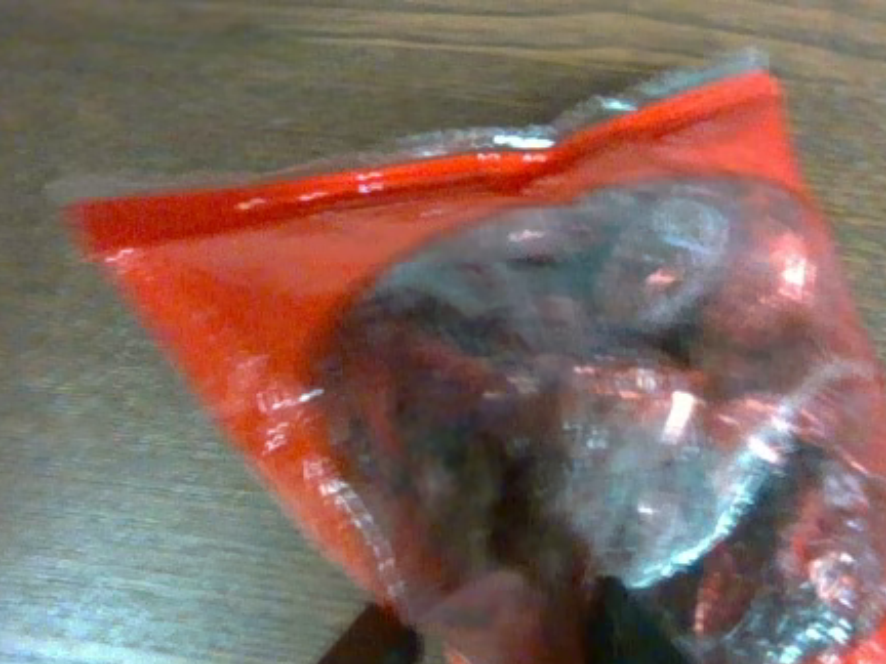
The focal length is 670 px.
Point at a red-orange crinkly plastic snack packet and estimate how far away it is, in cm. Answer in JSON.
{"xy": [509, 328], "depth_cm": 9.7}
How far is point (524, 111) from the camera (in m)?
0.13
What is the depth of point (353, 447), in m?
0.10
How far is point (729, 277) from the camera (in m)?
0.10
